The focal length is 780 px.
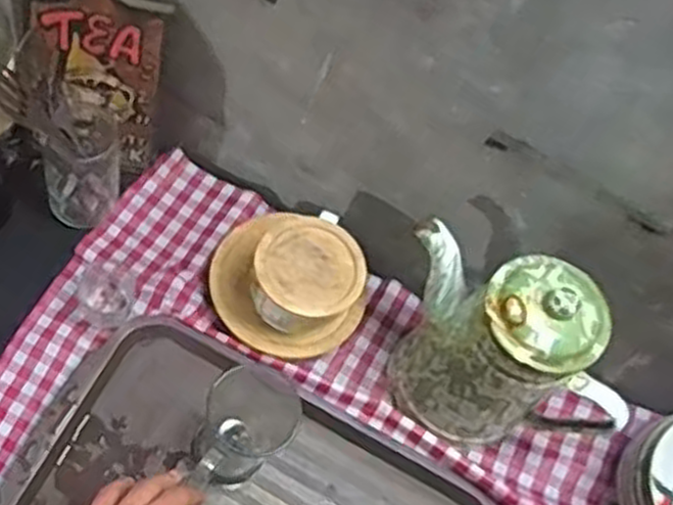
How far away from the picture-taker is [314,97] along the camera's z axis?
2.434ft

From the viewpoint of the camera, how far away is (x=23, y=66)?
0.729m

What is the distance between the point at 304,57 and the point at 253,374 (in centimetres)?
28.2

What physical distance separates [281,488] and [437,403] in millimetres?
167

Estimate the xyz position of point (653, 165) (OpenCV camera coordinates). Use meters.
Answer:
(0.214, -0.059, 0.637)

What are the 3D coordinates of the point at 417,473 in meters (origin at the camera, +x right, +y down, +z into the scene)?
(0.071, 0.214, 0.780)

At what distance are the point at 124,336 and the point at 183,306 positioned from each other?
0.226 feet

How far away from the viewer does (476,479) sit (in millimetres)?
773

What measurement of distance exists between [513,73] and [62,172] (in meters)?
0.440

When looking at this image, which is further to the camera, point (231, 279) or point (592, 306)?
point (231, 279)

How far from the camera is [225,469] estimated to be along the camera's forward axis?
2.347 ft

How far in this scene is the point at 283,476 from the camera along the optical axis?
752 millimetres

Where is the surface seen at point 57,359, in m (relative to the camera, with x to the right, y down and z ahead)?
(-0.277, 0.105, 0.731)

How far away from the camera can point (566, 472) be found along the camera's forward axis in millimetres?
813

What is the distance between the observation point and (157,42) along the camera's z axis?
0.746 m

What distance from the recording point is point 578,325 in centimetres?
65.9

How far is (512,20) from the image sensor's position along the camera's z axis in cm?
60.2

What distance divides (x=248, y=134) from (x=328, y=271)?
0.619ft

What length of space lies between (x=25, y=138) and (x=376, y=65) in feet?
1.335
